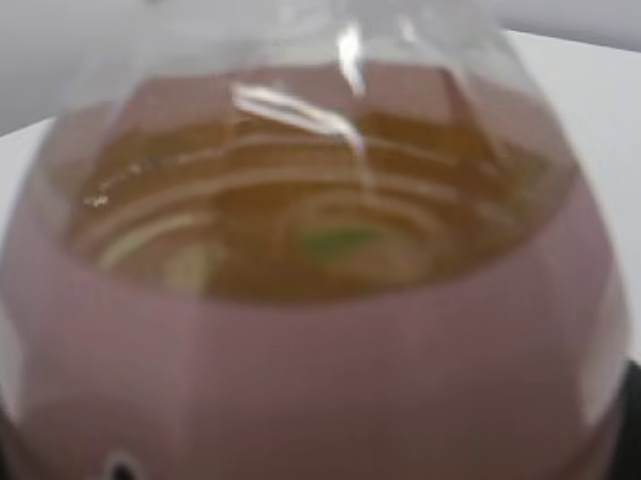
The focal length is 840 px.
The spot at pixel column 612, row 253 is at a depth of 373 millimeters.
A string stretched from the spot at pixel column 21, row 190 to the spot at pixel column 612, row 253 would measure 285 millimeters.
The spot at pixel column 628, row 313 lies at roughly 338 millimeters from the camera.
